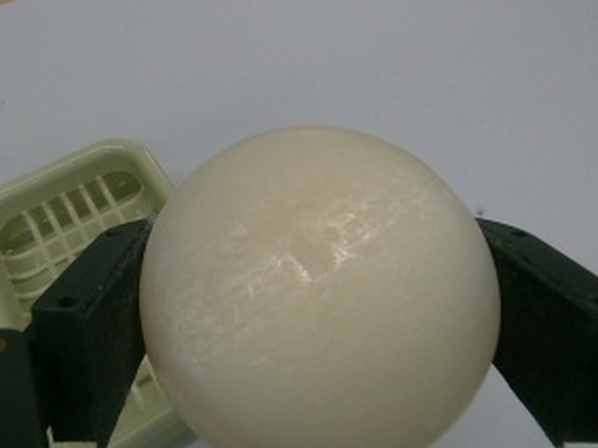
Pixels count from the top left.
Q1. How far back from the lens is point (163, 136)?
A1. 244 millimeters.

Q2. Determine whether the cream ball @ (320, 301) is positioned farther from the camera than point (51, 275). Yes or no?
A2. No.

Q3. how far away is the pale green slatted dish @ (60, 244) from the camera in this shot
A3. The camera is 191 millimeters from the pale green slatted dish @ (60, 244).

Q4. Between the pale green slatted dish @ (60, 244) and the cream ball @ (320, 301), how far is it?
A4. 161 millimeters or so.

